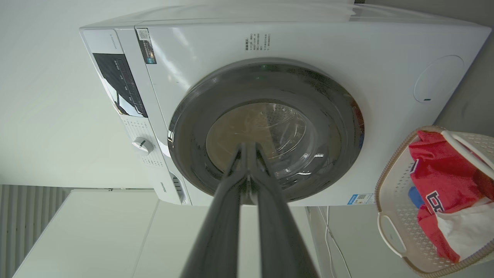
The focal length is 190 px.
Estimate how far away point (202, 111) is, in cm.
41.8
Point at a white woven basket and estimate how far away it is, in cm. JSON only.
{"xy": [396, 209], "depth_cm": 51.8}
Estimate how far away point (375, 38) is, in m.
0.36
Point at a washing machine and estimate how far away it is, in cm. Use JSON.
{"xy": [314, 79], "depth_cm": 36.3}
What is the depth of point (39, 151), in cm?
127.2
